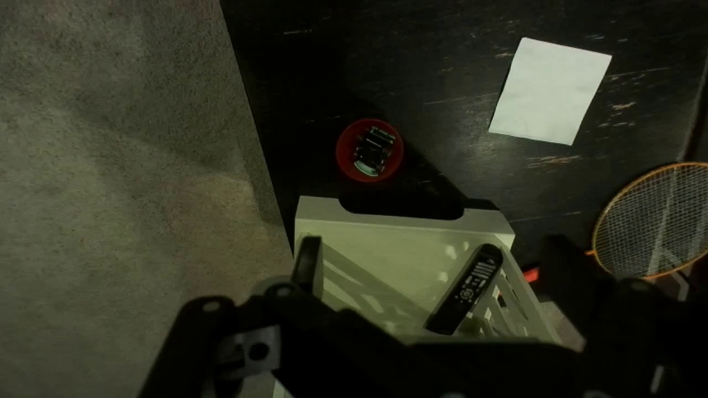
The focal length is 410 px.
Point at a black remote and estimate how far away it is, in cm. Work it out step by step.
Position in the image: (468, 290)
Edges: (455, 283), (479, 300)
Span in the image = sqrt((479 - 455)^2 + (300 - 283)^2) = 29 px
Actual span: about 6.2 cm
Distance = focal length * actual span / span in the image = 410 * 6.2 / 29 = 87.7 cm
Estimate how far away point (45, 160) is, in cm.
125.6
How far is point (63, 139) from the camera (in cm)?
122.4
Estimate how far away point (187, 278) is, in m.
1.504
